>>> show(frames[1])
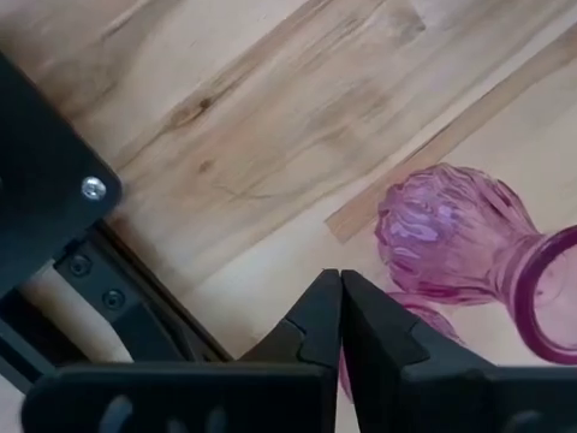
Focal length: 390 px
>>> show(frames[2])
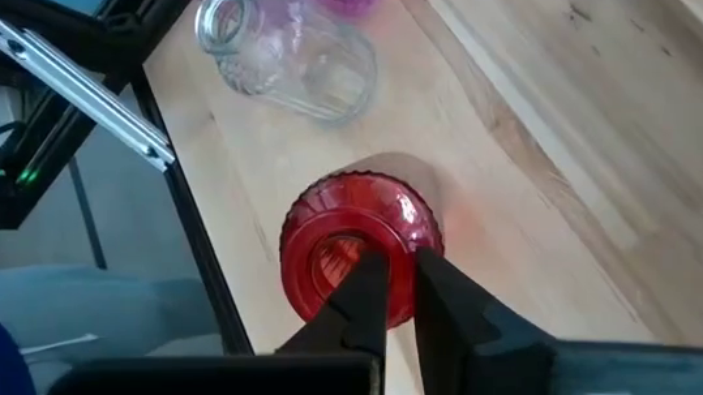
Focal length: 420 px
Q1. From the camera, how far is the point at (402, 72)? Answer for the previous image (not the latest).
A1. 189 mm

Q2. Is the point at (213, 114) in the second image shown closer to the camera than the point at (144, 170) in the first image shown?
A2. no

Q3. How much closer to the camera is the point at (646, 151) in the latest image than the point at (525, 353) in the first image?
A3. 39 mm

